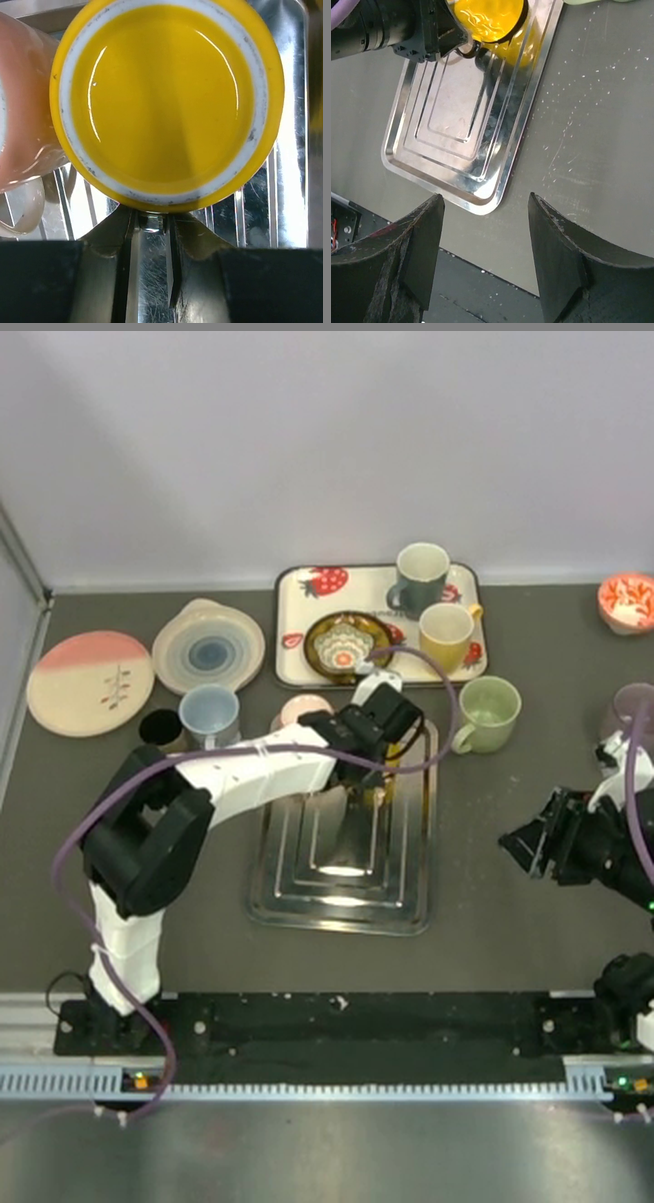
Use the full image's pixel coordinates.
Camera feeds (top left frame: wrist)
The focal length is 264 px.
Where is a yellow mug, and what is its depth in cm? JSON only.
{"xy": [165, 101], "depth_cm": 9.3}
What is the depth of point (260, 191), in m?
0.181
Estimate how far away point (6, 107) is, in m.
0.096
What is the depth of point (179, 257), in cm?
7.3
